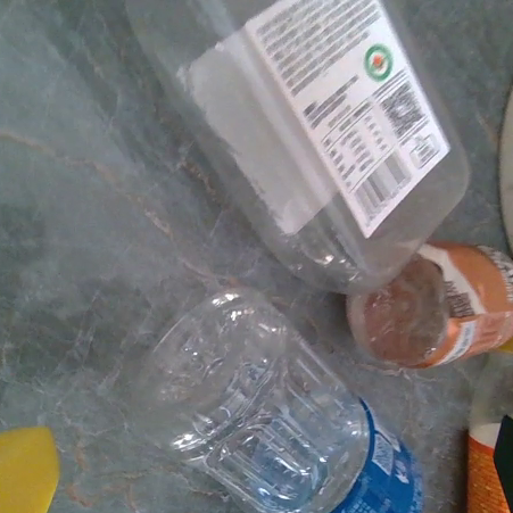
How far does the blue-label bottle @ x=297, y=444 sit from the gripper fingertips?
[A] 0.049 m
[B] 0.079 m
[B]
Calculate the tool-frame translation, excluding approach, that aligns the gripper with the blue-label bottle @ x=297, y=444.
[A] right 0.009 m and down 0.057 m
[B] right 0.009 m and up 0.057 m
[A]
